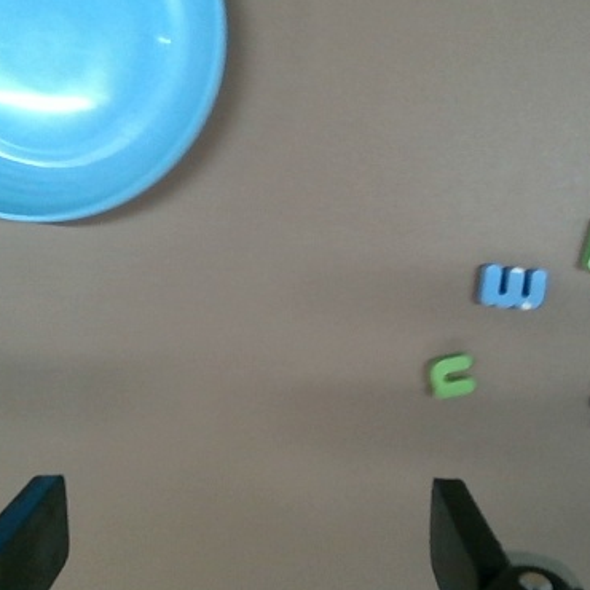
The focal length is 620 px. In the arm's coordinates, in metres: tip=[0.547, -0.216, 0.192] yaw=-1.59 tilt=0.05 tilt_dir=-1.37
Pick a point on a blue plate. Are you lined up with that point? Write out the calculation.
Blue plate: at (29, 37)
Where the gripper would land: (253, 359)
Offset right in the image ≈ -0.118 m
Offset up in the image ≈ 0.184 m
Image right, in the arm's axes = (cos(yaw), sin(yaw)) = (cos(-1.59), sin(-1.59)) = (-0.019, -1.000)
Image up, in the arm's axes = (-sin(yaw), cos(yaw)) = (1.000, -0.019)
Move = offset right · image right + offset up · image up = -0.118 · (-0.019, -1.000) + 0.184 · (1.000, -0.019) = (0.186, 0.115) m
New position = tip + move = (0.547, -0.216) + (0.186, 0.115) = (0.733, -0.101) m
Distance to move = √(0.186² + 0.115²) = 0.219 m
Lined up (within 0.02 m)? 0.219 ≥ 0.02, so no
